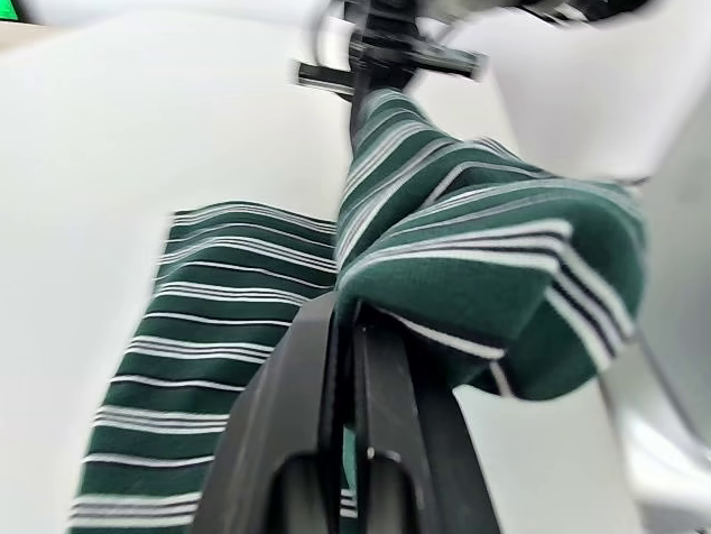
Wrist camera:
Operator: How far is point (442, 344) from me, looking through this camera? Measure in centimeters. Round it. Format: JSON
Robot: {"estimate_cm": 6}
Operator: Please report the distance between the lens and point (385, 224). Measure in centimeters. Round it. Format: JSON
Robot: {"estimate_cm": 11}
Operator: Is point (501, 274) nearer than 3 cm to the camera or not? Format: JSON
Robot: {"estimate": false}
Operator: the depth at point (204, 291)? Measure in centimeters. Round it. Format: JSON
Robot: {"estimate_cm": 21}
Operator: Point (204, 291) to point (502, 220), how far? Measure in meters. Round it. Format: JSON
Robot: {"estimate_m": 0.19}
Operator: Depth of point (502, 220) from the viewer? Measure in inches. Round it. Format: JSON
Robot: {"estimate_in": 3}
